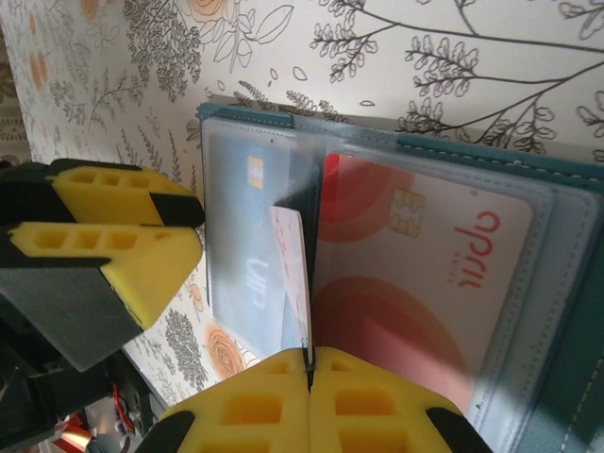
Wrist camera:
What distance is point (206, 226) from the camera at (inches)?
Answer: The camera is 6.7 inches from point (206, 226).
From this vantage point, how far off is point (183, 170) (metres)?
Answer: It's about 0.197 metres away.
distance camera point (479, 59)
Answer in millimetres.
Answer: 82 millimetres or so.
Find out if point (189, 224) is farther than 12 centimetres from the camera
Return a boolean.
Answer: true
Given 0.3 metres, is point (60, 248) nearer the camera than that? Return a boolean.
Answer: true
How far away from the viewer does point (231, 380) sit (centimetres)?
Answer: About 7.2 centimetres from the camera.
